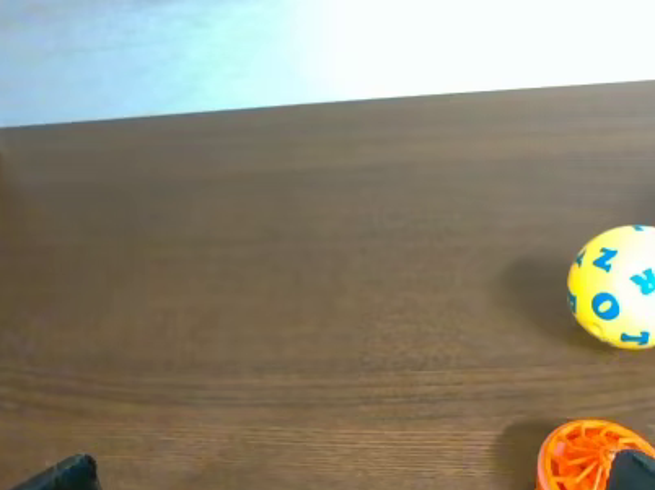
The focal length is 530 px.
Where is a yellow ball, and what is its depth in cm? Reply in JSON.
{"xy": [636, 275], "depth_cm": 25.3}
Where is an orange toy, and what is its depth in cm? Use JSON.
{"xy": [584, 441], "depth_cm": 22.7}
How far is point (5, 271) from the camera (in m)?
0.417
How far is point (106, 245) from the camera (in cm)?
42.9
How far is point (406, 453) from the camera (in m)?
0.258
